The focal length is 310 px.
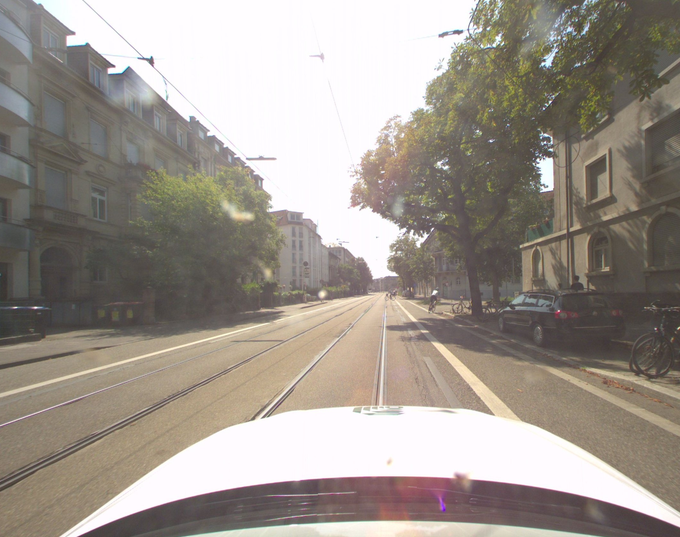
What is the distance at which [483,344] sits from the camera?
314 inches

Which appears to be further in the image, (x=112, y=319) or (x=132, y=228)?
(x=132, y=228)

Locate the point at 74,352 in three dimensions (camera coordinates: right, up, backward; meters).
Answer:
(-7.20, -2.31, -9.23)

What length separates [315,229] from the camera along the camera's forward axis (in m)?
81.3

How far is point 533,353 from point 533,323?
5.42ft

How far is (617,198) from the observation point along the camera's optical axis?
35.7 ft

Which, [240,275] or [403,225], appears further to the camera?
[240,275]

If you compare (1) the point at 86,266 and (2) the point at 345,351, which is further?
(1) the point at 86,266

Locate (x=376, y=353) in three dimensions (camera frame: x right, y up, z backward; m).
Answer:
(0.90, -2.03, -7.25)

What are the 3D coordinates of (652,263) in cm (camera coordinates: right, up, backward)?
(1046, 19, -925)

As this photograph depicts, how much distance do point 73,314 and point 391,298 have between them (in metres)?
38.5

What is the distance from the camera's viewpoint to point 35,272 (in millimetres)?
16689

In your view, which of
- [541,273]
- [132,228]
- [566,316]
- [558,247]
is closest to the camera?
[566,316]

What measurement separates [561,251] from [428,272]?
73.5 ft

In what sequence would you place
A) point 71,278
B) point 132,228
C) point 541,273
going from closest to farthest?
1. point 541,273
2. point 71,278
3. point 132,228

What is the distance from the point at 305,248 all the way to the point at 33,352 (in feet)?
190

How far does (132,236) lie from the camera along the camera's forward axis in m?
21.8

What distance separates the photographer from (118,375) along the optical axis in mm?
6233

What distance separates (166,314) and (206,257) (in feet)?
12.9

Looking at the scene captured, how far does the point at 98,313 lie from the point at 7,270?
4.97 metres

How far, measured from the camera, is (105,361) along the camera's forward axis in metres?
7.61

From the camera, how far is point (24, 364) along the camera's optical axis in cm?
801

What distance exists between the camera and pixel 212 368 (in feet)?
21.0
